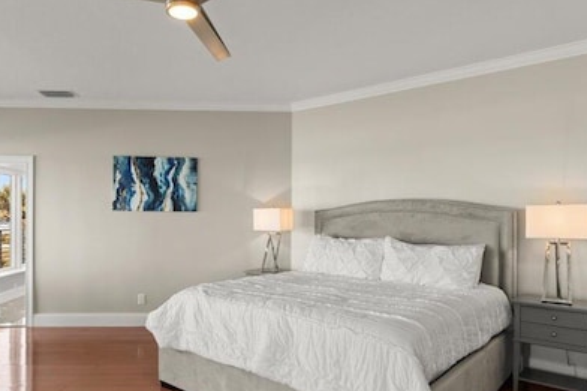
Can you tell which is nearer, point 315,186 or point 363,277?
point 363,277

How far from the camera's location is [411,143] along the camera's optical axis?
4.64 meters

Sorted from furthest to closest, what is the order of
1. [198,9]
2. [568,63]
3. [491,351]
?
[568,63]
[491,351]
[198,9]

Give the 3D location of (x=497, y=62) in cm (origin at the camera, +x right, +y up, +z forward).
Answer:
(175, 114, 413)

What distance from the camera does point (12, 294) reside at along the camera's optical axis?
6.67 metres

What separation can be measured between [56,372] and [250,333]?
78.5 inches

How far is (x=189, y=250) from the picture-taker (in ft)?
17.5

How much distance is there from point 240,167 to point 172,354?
2674 mm

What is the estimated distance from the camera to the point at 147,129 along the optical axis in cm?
535

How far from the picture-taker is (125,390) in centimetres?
328

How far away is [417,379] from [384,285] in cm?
161

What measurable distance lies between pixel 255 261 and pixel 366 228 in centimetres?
147

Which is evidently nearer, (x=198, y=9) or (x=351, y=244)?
(x=198, y=9)

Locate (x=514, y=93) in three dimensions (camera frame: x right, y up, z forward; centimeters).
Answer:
(187, 86, 407)

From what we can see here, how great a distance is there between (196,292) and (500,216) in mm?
2625

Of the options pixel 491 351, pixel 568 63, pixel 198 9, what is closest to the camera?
pixel 198 9

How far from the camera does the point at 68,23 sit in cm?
315

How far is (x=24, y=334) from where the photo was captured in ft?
15.3

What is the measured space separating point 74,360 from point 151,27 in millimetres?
2958

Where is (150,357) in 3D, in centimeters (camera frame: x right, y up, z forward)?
(-135, -152, 405)

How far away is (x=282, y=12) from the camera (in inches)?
122

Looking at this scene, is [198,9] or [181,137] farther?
[181,137]

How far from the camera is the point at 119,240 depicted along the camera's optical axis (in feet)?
17.2
